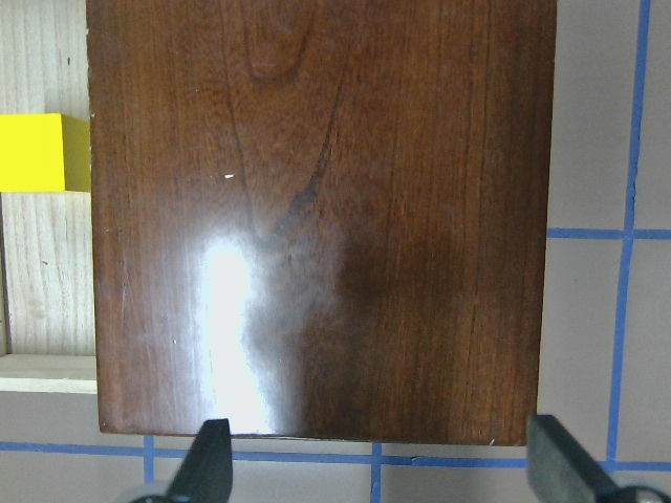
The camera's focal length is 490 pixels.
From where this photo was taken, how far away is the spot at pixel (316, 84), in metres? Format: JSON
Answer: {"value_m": 0.274}
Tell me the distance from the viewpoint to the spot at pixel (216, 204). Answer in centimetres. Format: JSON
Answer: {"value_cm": 28.3}
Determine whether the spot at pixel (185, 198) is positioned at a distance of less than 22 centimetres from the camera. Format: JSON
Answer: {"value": false}
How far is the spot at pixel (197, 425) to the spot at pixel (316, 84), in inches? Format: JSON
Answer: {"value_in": 8.4}
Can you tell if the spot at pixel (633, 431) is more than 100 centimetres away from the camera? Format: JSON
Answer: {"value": false}
